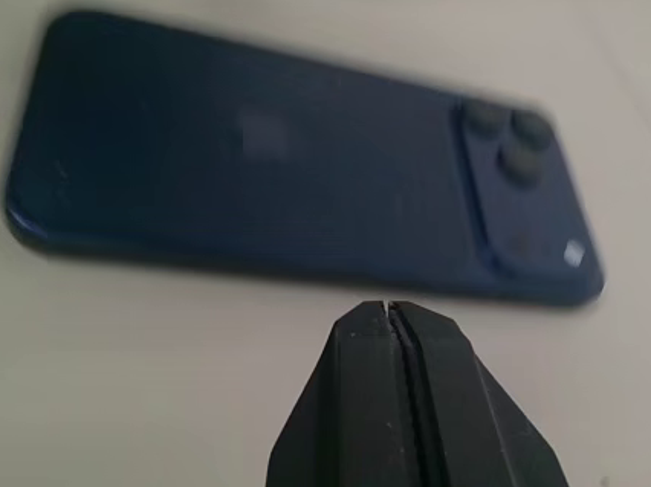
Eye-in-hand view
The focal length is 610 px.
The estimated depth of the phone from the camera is 0.173 meters.
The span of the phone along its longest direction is 0.162 meters.
